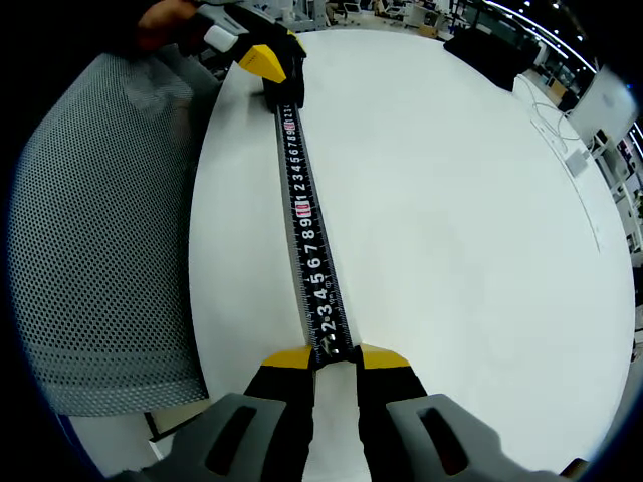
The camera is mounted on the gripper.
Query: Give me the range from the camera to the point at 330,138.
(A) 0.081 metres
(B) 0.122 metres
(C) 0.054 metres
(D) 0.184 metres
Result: (D)
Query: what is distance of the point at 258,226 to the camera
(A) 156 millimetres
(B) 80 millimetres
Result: (A)
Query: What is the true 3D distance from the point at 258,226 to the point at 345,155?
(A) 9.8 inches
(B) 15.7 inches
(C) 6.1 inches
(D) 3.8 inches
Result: (D)
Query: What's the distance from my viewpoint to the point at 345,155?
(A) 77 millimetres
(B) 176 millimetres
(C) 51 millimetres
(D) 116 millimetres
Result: (B)
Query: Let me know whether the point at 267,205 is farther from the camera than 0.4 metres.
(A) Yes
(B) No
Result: (B)
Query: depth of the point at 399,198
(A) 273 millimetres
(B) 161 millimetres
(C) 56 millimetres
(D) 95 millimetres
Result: (B)
